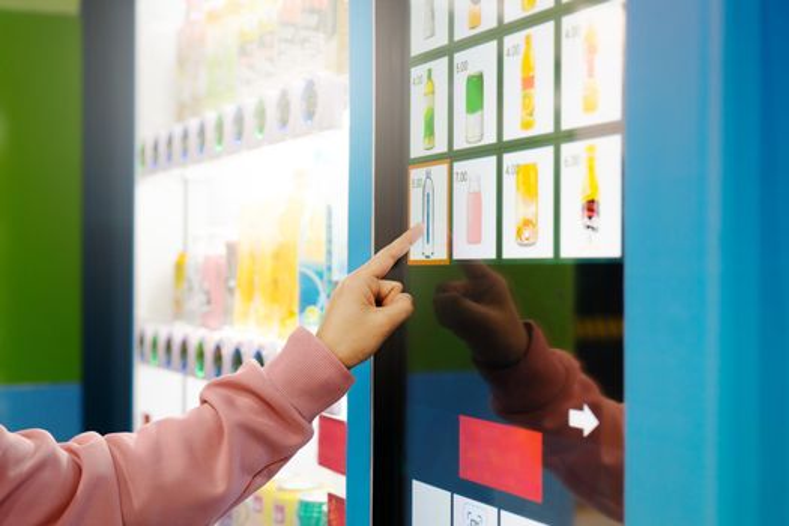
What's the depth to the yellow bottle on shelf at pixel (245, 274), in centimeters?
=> ~215.1 cm.
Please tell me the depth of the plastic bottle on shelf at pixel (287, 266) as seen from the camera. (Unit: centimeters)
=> ~204.0 cm.
